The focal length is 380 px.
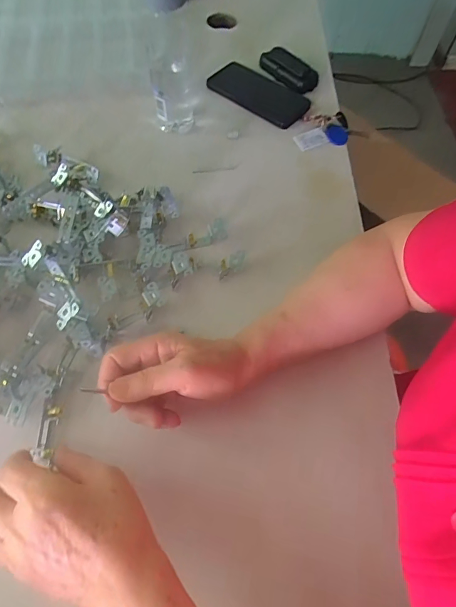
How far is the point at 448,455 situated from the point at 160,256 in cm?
33.9

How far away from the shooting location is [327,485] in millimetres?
388

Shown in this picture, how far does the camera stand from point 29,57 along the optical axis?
59.7 cm

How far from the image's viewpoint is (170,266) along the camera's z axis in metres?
0.448

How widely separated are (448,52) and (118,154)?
2117 millimetres

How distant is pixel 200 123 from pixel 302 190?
198mm

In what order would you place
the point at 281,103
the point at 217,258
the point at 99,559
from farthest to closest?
the point at 281,103, the point at 217,258, the point at 99,559

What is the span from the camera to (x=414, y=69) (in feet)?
7.259

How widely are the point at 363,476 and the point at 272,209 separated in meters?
0.353

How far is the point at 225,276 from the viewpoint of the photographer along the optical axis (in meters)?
0.453

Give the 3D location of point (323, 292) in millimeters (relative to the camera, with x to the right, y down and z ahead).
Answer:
(96, -11, 381)

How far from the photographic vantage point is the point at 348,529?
0.373 metres

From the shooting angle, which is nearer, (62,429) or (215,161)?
(62,429)

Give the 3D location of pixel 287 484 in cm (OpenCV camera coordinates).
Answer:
(6.0, 18.3, 38.4)

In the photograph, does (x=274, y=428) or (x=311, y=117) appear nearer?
(x=274, y=428)

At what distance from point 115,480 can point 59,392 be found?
140 millimetres

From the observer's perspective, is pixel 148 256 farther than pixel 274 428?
Yes

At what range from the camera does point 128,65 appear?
0.609m

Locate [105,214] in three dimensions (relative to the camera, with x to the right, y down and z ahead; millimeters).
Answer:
(-154, -112, 480)

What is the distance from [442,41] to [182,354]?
7.424 ft

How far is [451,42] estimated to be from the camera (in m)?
1.871

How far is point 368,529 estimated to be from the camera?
0.374 meters

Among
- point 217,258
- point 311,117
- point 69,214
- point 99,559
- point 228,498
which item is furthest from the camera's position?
point 311,117
